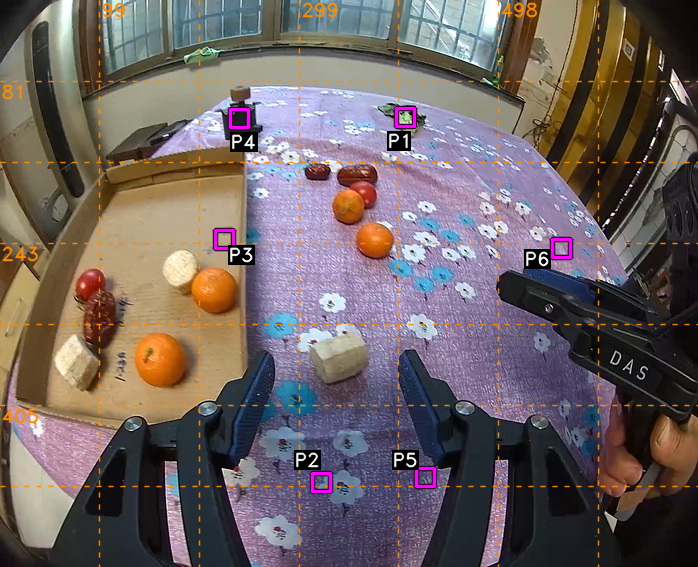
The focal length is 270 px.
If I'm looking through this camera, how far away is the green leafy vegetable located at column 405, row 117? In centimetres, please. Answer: 45.3 cm
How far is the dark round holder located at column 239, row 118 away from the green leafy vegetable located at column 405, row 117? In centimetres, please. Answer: 32.1 cm
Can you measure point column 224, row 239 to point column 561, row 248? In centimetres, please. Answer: 42.1 cm
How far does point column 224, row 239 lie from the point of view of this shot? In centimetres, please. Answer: 23.2 cm
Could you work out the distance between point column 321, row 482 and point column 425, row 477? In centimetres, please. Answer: 6.6 cm
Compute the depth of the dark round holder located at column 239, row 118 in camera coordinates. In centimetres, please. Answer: 34.1 cm
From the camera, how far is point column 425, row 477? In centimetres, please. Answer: 13.2 cm
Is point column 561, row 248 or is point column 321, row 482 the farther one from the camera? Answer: Point column 561, row 248
